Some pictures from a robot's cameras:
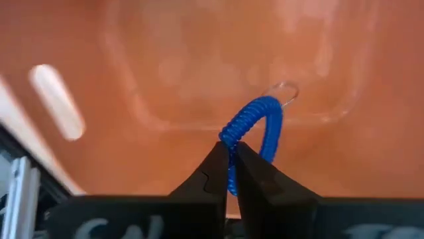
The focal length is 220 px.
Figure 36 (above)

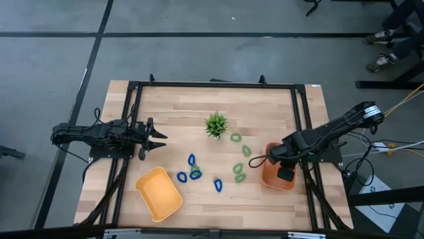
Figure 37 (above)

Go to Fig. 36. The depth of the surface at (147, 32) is 15.6 centimeters.
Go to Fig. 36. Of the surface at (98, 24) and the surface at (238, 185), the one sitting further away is the surface at (98, 24).
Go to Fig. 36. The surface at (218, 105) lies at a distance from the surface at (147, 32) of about 7.6 centimeters.
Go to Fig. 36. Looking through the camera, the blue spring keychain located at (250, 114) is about 10.5 centimeters away.
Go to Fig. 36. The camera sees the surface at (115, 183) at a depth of 15.2 centimeters.
